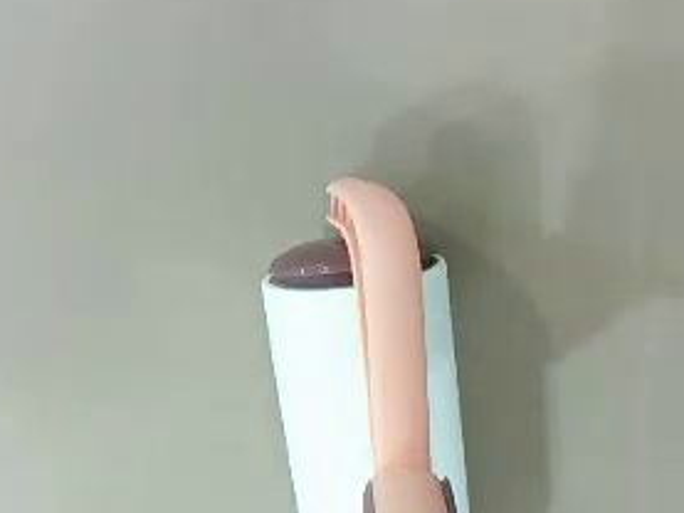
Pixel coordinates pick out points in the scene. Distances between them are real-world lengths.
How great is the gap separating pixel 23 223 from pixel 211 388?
8.5cm

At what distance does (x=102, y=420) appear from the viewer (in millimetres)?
294

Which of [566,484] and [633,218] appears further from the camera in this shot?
[566,484]

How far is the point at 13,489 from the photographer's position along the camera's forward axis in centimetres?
32.0

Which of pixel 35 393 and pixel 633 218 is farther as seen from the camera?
pixel 35 393

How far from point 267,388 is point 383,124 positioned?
87 mm

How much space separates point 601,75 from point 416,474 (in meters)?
0.11

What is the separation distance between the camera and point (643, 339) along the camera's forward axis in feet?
0.72

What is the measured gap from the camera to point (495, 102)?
22.2cm

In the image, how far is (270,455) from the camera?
27.0 centimetres

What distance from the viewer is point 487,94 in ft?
0.73

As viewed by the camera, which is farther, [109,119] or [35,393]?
[35,393]

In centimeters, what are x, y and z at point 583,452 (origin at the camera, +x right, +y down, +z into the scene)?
(6.5, 5.3, 23.3)

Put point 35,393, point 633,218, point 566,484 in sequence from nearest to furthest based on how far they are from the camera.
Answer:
point 633,218, point 566,484, point 35,393

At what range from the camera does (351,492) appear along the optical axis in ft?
0.69

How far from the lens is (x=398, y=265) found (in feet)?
0.60

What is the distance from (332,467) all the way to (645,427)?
84mm

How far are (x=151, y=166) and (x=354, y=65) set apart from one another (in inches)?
2.77

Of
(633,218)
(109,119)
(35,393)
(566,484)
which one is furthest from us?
(35,393)

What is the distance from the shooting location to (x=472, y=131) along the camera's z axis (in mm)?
226

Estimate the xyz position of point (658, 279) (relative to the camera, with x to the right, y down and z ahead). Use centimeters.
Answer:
(7.9, 0.5, 21.6)

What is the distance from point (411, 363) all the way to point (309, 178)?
81mm

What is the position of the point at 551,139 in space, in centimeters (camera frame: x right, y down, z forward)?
(5.1, -3.0, 21.8)
